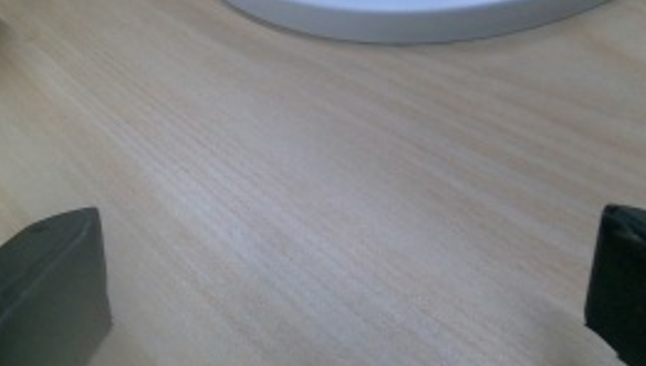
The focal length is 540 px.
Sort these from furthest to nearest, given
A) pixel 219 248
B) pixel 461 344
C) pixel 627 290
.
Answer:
pixel 219 248, pixel 461 344, pixel 627 290

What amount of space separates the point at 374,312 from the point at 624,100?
0.282ft

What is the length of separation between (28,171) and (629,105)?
0.172 metres

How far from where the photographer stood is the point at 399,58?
0.534 ft

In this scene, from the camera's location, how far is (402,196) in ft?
0.451

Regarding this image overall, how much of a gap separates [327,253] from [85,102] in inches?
3.96

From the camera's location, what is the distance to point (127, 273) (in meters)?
0.138

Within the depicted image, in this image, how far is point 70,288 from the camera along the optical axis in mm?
77

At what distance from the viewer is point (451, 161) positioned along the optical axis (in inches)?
5.54

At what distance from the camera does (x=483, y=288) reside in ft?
0.400

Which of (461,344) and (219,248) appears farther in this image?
(219,248)

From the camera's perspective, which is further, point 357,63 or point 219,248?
point 357,63

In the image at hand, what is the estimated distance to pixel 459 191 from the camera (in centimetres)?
13.6

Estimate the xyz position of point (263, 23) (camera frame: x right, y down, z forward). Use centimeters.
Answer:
(-2.0, -5.3, 18.1)

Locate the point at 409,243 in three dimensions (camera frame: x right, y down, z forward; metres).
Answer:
(0.021, 0.015, 0.130)

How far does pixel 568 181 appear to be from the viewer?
0.435 ft

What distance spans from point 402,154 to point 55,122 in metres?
0.112

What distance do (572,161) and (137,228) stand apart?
0.374ft

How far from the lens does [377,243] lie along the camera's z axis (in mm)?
132

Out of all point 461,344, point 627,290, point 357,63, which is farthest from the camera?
point 357,63

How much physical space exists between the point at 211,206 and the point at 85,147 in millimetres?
51

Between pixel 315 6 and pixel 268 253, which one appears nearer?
pixel 268 253

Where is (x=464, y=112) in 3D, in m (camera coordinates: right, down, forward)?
(0.038, -0.019, 0.148)
